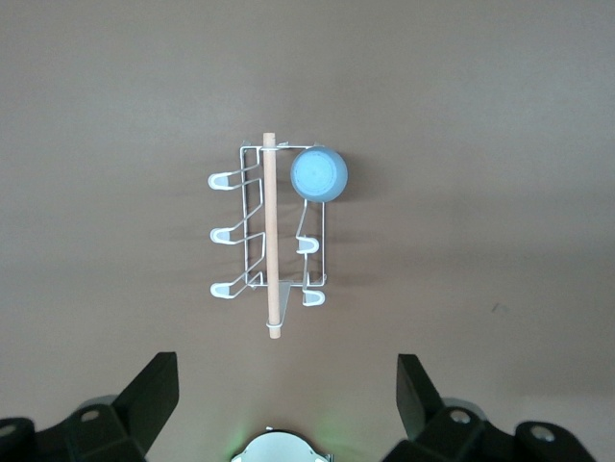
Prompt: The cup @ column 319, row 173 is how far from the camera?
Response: 44 centimeters.

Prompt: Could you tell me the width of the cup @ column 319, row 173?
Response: 7 centimeters.

